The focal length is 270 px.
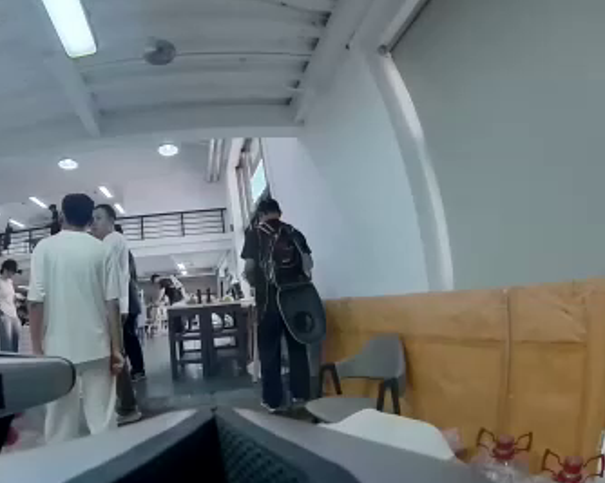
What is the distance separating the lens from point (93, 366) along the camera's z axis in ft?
3.225

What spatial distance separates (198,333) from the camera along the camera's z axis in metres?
2.561

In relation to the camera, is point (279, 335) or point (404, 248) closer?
point (404, 248)

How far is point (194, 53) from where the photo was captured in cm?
173.1

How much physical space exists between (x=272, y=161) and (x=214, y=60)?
6.148ft

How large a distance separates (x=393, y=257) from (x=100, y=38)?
234.8cm

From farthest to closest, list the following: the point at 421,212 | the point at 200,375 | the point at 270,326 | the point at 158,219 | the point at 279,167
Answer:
the point at 158,219 → the point at 279,167 → the point at 200,375 → the point at 270,326 → the point at 421,212

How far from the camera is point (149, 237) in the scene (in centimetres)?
408.4

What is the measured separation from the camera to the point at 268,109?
2592 millimetres

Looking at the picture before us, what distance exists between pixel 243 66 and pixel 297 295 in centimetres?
186.8

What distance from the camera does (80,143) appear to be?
1863 mm

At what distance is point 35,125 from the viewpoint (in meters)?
1.646

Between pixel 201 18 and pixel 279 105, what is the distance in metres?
1.235

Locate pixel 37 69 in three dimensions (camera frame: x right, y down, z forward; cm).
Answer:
(-174.1, -134.7, 118.7)

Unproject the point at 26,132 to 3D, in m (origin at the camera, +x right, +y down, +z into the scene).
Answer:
(-2.443, -1.147, 1.623)

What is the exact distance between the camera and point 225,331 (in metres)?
2.758

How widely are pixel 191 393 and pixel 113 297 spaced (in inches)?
53.95

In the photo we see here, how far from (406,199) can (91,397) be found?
198.9 centimetres

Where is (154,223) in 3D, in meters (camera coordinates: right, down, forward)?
(-2.466, -0.360, 4.170)

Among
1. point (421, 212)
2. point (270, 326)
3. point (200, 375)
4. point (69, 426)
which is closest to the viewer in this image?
point (69, 426)

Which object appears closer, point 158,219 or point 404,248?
point 404,248

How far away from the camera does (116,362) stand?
110.0 cm
